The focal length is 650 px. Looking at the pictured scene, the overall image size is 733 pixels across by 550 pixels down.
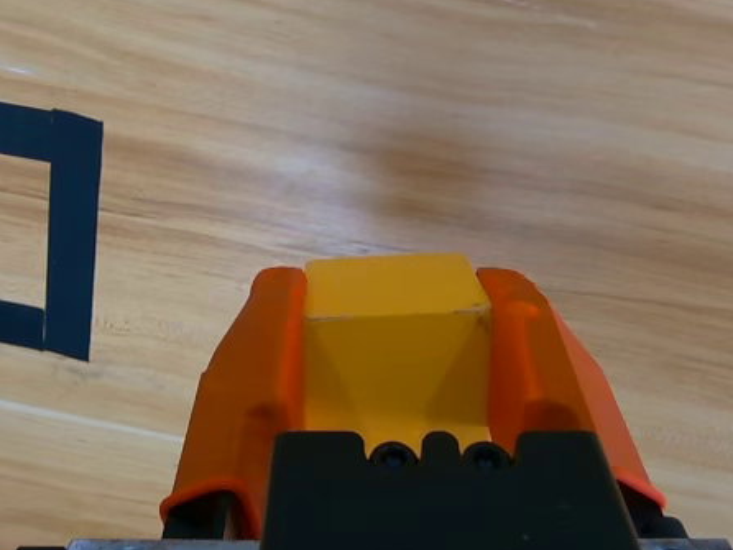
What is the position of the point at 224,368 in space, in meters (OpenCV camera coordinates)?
(-0.024, 0.016, 0.111)

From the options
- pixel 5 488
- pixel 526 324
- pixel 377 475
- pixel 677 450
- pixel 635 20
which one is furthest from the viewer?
pixel 5 488

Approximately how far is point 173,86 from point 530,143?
131 millimetres

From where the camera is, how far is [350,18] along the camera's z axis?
0.726ft

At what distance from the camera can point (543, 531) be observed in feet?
0.230

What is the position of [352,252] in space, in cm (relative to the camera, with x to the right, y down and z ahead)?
(-0.5, -0.9, 24.9)

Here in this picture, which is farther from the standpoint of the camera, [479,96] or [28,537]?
[28,537]

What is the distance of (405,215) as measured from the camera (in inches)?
9.57

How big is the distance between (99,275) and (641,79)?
0.716 ft

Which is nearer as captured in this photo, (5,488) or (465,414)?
(465,414)

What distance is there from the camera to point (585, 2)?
0.702ft

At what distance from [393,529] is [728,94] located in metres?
0.214

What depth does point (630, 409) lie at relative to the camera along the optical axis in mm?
263

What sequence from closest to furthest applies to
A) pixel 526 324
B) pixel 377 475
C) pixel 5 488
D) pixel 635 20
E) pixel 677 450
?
1. pixel 377 475
2. pixel 526 324
3. pixel 635 20
4. pixel 677 450
5. pixel 5 488

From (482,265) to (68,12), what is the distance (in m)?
0.178

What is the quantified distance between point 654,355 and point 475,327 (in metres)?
0.156

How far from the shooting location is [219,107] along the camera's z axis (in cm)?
23.5

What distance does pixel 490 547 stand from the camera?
6.9 cm

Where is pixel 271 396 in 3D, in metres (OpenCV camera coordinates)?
(-0.015, 0.019, 0.103)

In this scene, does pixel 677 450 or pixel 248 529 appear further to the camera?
pixel 677 450

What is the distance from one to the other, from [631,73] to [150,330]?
20.9 centimetres

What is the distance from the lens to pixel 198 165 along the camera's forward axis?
0.794 feet

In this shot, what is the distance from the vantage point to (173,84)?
0.765 ft
